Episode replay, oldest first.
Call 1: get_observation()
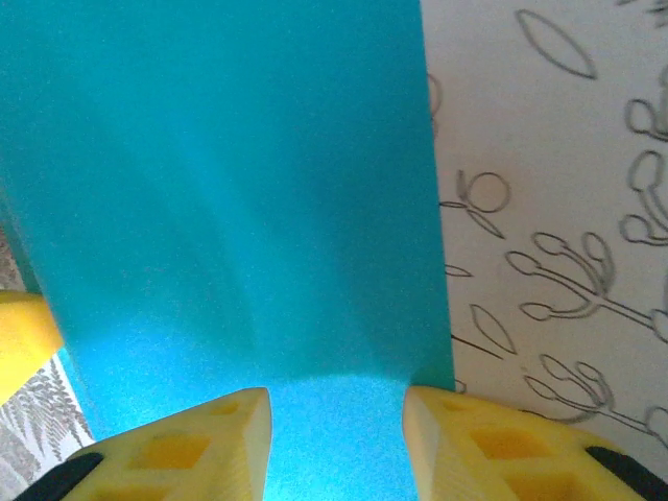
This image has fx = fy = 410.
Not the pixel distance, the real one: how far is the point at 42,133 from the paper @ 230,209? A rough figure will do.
about 78 mm
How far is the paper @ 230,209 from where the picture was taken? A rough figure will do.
about 97 mm
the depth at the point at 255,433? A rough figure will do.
about 78 mm
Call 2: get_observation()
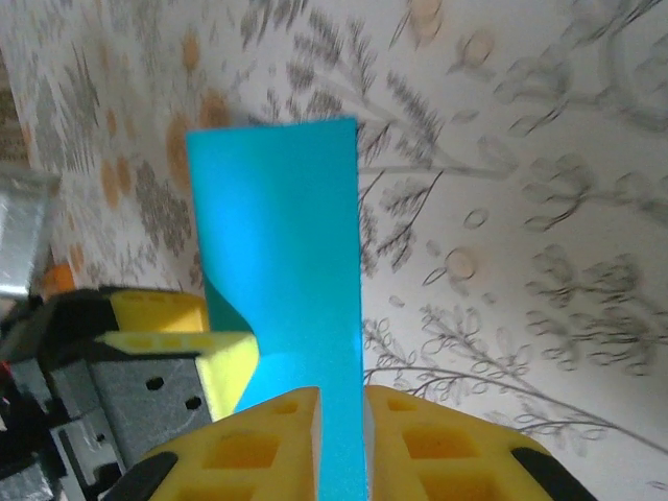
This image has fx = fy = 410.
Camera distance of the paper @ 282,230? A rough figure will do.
about 157 mm
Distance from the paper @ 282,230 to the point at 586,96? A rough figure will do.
about 106 mm
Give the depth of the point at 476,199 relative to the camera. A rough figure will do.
about 106 mm
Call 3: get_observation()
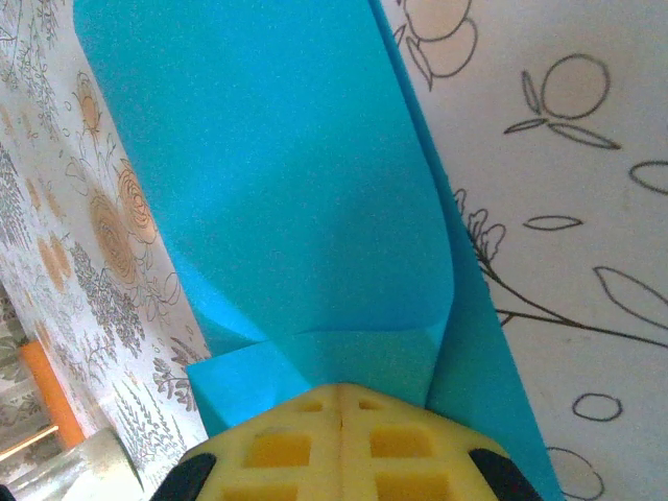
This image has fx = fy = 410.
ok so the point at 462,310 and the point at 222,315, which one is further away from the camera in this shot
the point at 222,315
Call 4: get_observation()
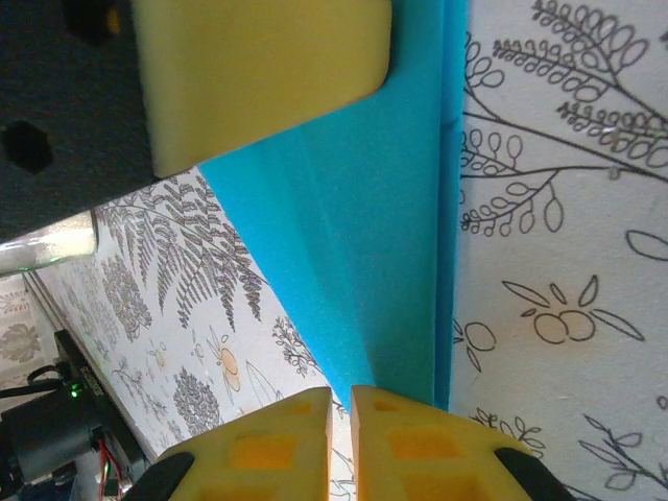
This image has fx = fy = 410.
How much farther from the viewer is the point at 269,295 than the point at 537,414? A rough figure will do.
about 51 mm
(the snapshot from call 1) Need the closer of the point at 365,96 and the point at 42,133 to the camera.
the point at 365,96
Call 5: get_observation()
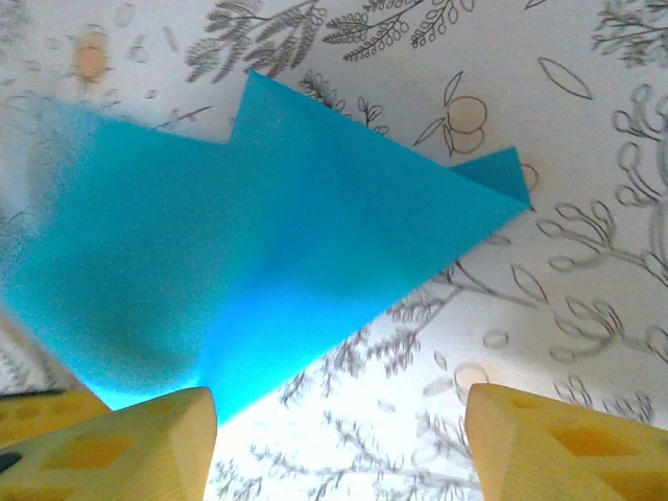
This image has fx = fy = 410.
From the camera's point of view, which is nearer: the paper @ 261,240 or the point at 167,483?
the point at 167,483
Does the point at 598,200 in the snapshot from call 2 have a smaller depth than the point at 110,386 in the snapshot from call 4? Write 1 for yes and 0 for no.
1
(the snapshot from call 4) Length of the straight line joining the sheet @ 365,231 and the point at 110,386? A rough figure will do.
about 331 mm
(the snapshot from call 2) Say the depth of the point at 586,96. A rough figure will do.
about 84 mm
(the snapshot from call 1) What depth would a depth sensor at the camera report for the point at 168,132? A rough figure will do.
about 98 mm
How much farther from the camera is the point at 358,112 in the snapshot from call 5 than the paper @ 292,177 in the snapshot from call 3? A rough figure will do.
25 mm
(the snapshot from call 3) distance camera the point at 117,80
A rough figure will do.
about 121 mm
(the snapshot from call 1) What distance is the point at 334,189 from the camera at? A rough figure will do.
about 81 mm
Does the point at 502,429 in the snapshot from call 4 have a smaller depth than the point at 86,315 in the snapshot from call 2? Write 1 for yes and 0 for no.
1
